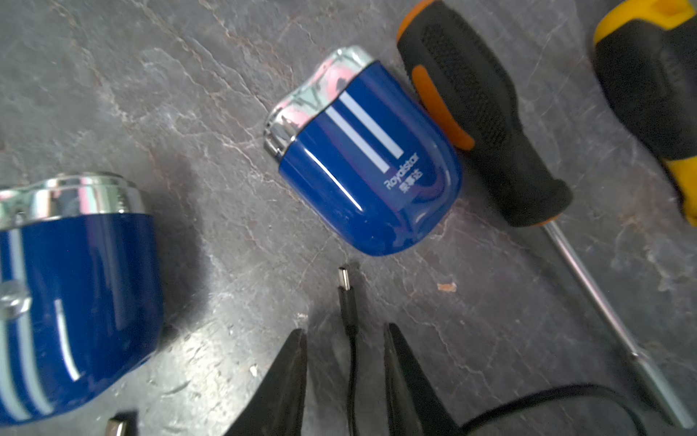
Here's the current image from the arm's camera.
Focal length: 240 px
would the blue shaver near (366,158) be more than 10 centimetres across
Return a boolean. False
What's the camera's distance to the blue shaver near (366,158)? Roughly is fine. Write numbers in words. Eight centimetres.
